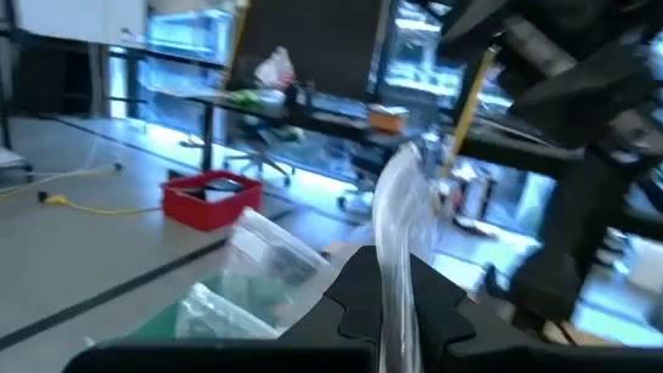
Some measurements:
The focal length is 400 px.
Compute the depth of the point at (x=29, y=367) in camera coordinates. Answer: 131.9 centimeters or so.
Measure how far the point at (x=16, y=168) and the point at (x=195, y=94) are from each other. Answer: Around 142.8 centimeters.
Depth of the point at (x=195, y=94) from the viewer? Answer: Close to 258.4 centimeters.
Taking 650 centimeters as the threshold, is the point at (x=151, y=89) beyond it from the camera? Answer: no
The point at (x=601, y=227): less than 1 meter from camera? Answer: yes
